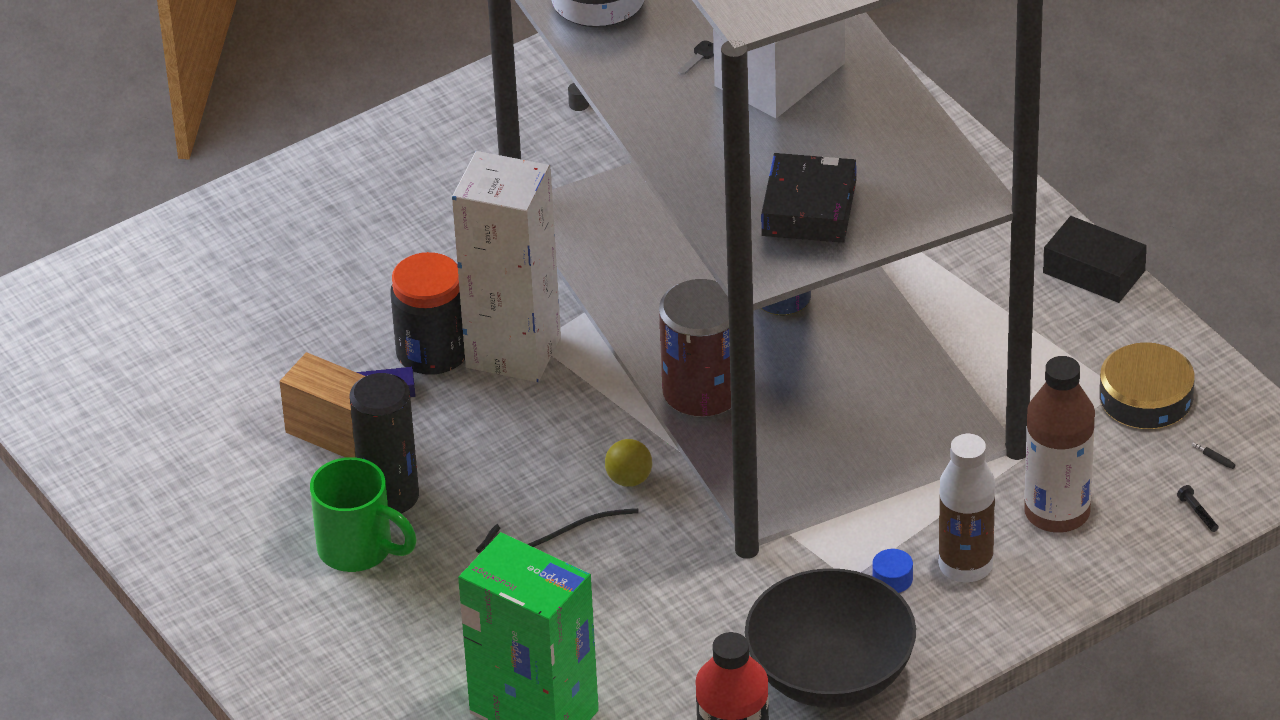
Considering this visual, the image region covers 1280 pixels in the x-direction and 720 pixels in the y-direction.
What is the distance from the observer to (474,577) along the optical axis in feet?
13.171

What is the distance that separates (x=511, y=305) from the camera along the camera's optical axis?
171.91 inches

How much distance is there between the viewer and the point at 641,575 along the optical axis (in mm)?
4246

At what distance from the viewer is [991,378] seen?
4410 mm

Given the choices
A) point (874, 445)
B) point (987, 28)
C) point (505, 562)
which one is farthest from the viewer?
point (987, 28)

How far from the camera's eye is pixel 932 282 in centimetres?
450.5

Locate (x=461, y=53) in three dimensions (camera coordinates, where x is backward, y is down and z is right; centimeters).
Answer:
(-594.3, -37.8, -22.0)

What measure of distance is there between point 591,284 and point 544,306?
4.83 inches

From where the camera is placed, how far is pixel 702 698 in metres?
4.004

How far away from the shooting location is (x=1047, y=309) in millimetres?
4474

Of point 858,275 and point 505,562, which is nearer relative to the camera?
point 505,562

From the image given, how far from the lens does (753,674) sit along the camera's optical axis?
3.998m

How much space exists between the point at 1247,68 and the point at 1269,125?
10.7cm

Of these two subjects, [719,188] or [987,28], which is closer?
[719,188]

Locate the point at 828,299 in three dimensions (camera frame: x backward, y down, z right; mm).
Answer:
(-4481, -56, 175)

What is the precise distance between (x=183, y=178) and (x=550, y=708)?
1.870 meters

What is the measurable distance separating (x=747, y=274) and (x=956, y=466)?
27.6cm
